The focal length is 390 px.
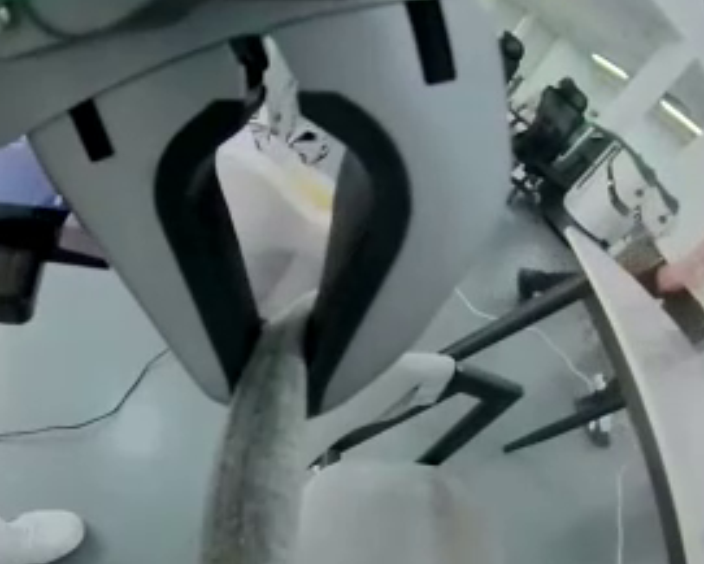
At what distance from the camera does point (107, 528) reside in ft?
1.85

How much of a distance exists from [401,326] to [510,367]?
6.142 feet

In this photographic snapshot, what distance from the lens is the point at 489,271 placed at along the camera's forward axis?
7.752 feet

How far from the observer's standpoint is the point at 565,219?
3640mm

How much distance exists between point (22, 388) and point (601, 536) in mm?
2195

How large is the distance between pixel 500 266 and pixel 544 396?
0.93 meters

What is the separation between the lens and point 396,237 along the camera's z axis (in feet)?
0.24

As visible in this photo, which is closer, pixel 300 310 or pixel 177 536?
pixel 300 310

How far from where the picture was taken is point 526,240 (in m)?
3.12

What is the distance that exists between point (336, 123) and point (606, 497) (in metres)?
2.15

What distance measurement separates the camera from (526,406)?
1.65 m

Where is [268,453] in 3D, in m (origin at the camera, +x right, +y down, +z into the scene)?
(-0.019, 0.041, 0.087)

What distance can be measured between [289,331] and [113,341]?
1.00 m

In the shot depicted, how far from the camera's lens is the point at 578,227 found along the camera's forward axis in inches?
140.79

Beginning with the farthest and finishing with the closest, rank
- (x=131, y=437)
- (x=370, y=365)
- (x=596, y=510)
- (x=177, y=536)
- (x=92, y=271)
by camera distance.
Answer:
1. (x=596, y=510)
2. (x=92, y=271)
3. (x=131, y=437)
4. (x=177, y=536)
5. (x=370, y=365)

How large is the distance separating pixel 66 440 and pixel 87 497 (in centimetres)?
14.7

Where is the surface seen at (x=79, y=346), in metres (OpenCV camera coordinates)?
(-0.682, 0.122, 0.833)

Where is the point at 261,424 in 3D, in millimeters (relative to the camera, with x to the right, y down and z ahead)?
(-22, 35, 91)

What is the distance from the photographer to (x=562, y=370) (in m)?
2.04

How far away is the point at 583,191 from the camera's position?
3.52 meters

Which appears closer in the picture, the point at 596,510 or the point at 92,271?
the point at 92,271

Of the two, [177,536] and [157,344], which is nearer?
[177,536]

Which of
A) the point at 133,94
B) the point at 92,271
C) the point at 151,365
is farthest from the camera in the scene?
the point at 92,271
